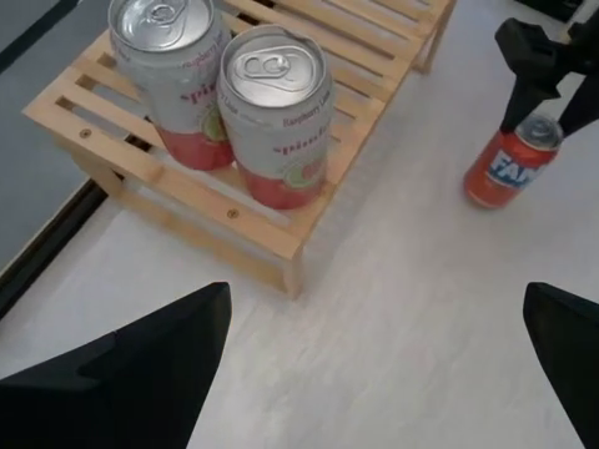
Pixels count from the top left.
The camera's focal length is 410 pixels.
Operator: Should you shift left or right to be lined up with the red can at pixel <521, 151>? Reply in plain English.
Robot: My answer: right.
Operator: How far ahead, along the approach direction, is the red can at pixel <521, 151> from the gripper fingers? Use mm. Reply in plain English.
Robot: Something like 310 millimetres.
